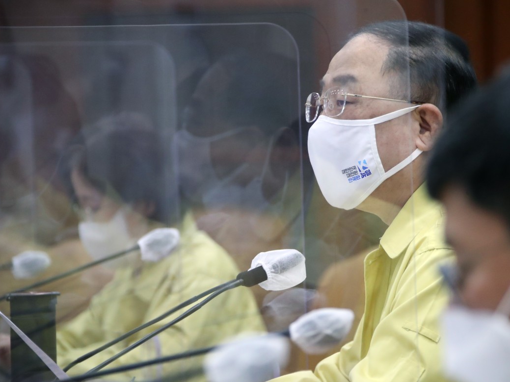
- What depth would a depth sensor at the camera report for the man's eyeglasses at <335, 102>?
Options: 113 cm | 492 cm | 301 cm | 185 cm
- 113 cm
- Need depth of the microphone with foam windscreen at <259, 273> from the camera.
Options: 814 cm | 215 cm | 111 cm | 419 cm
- 111 cm
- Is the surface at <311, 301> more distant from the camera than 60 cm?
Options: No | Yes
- Yes
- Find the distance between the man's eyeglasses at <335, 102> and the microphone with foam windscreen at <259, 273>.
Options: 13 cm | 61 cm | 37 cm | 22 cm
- 22 cm
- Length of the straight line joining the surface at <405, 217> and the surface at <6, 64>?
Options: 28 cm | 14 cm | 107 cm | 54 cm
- 54 cm
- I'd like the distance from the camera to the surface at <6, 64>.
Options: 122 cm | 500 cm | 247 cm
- 122 cm
